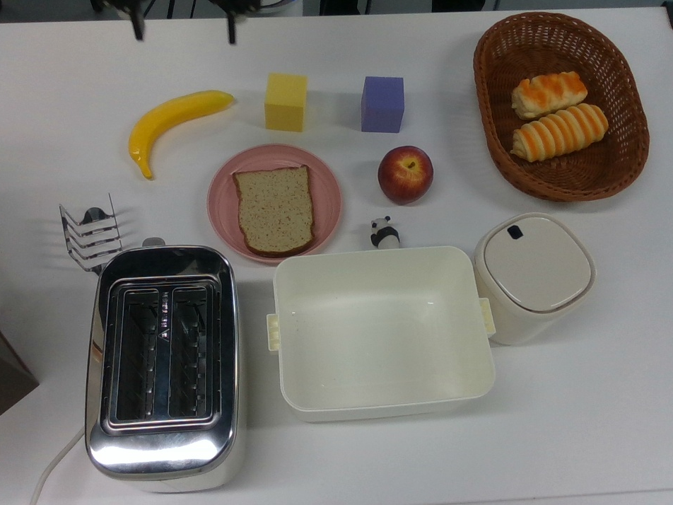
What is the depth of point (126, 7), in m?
0.60
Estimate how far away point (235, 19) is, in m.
0.62
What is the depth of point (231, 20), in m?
0.61
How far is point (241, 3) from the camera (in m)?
0.60
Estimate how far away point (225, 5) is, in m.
0.59
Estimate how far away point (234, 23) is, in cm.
62.1
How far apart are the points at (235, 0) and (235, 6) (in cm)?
0.6
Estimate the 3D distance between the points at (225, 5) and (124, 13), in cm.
10.2
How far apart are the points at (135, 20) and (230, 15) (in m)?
0.10
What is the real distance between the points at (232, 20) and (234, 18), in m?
0.003
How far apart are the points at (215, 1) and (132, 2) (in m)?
0.08
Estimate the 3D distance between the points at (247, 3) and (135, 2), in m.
0.11
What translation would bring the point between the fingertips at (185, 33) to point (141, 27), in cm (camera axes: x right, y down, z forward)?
-4.3, -0.4, -0.7
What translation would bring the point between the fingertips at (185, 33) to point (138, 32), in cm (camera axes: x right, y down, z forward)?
-4.4, 0.4, -1.5
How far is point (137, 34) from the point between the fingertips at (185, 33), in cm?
4.8
